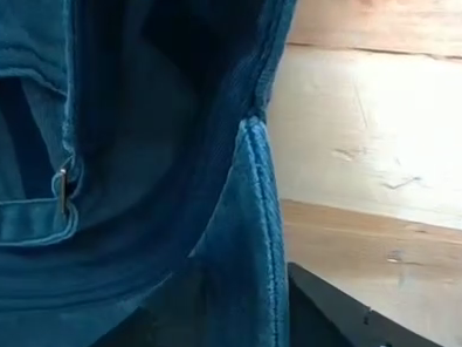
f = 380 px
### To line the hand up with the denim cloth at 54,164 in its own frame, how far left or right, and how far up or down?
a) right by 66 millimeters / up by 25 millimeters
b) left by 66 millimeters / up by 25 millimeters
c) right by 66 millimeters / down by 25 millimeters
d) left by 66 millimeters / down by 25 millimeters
b)

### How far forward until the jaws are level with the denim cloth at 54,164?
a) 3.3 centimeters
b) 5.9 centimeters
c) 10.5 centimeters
a)

